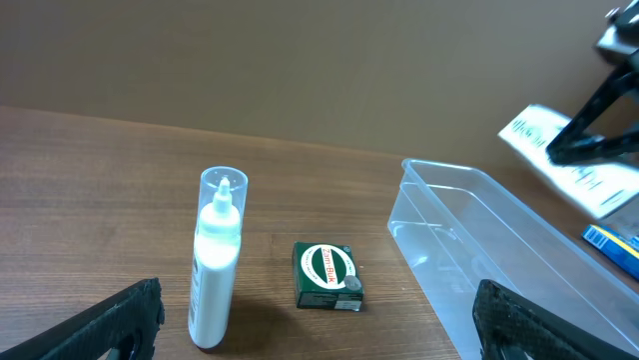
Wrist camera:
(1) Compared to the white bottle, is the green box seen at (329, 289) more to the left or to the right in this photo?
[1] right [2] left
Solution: 1
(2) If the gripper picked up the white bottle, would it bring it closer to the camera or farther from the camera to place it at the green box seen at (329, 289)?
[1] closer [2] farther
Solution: 2
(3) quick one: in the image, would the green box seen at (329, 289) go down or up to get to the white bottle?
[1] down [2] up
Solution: 2
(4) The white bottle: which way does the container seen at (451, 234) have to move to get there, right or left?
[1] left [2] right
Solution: 1
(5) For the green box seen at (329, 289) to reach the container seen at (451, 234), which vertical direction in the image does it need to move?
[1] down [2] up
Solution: 2
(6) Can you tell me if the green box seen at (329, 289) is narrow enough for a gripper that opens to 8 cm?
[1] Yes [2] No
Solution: 1
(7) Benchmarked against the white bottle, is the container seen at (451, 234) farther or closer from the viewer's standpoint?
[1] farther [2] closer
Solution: 1
